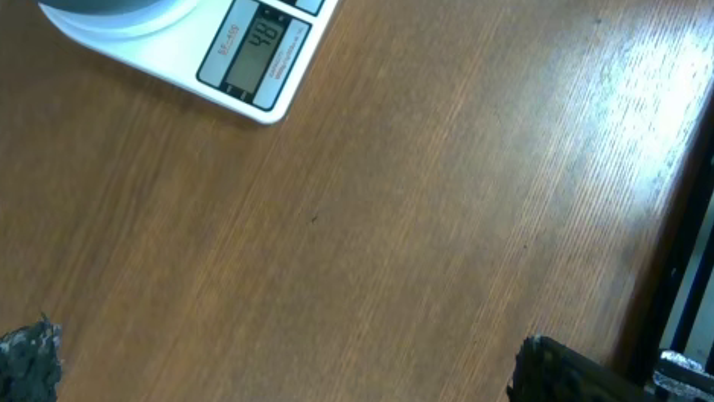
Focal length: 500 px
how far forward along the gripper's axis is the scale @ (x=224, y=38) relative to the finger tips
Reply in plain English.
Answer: In the gripper's forward direction, the gap from the tips to the scale @ (x=224, y=38) measures 269 millimetres.
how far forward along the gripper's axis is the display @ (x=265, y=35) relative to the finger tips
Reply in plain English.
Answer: In the gripper's forward direction, the gap from the tips to the display @ (x=265, y=35) measures 270 millimetres.
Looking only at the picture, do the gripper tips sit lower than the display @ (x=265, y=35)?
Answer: Yes.
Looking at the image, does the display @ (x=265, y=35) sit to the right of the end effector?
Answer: no
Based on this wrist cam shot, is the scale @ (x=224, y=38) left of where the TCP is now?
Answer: yes
